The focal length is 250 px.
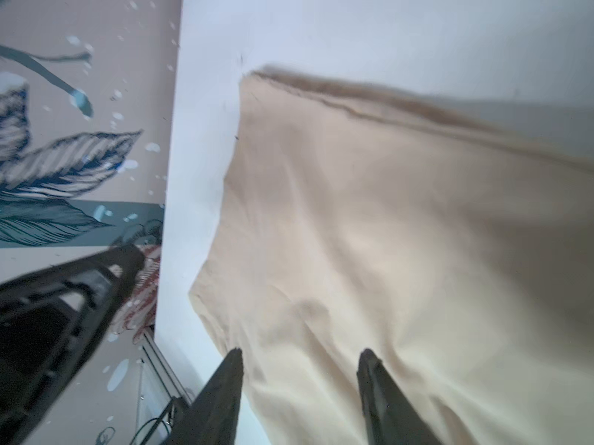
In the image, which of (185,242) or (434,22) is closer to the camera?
(434,22)

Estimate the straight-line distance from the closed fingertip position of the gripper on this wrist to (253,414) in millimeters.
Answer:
265

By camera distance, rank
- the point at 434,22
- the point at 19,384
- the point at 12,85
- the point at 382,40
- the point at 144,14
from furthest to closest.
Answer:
the point at 144,14 > the point at 12,85 > the point at 382,40 > the point at 434,22 > the point at 19,384

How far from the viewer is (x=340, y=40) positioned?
0.213 metres

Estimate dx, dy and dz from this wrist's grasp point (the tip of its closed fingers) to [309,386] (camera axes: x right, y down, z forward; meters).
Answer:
(0.011, 0.093, 0.137)

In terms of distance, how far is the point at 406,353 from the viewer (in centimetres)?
16.8

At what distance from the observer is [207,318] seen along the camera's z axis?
378mm

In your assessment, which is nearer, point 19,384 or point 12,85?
point 19,384

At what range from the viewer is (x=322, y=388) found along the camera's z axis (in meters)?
0.221

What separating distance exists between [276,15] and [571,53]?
10.33 inches

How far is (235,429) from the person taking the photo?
8.8 cm

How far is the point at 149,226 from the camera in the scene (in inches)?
22.00

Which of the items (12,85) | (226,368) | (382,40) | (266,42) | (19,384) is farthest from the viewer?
(12,85)

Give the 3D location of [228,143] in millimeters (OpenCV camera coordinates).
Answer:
(-94, -102, 345)

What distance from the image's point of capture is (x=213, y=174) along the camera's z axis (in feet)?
1.233

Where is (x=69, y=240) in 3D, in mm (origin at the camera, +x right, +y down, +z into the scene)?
(-423, 32, 472)

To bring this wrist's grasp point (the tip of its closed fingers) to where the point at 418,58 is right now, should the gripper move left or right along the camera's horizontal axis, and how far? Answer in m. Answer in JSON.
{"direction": "right", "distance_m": 0.082}

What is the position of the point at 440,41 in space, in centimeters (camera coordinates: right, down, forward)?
(9.3, -11.0, 15.9)

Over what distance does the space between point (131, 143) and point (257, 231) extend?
1.313ft

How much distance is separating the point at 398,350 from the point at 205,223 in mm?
314

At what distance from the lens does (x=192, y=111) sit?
43.3cm

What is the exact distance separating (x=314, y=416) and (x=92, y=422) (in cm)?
60.6

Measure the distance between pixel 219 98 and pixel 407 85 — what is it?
11.23 inches

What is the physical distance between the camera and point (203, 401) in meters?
0.069

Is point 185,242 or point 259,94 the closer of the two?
point 259,94

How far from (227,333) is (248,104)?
0.917 feet

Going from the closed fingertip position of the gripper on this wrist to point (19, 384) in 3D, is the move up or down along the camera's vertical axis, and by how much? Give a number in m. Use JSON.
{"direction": "down", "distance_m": 0.024}
